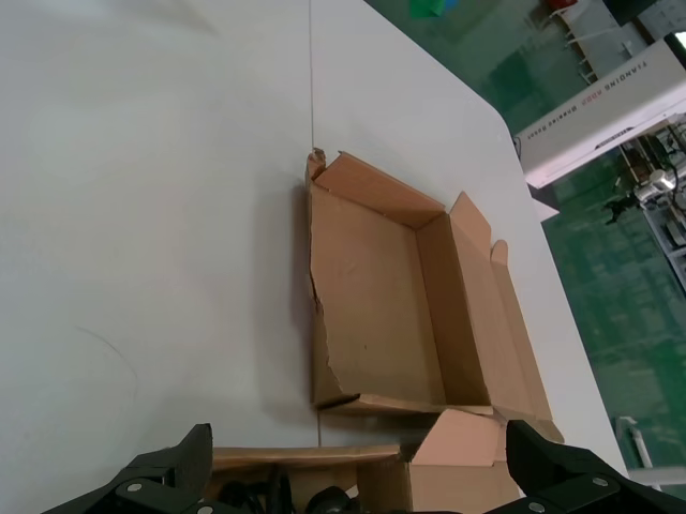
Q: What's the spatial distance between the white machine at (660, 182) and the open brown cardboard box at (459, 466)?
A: The distance is about 235.4 cm.
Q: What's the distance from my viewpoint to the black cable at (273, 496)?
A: It's about 24.2 cm away.
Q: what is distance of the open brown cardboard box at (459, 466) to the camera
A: It's 36.7 cm away.
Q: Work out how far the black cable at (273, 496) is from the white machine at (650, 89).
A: They're about 210.8 cm apart.
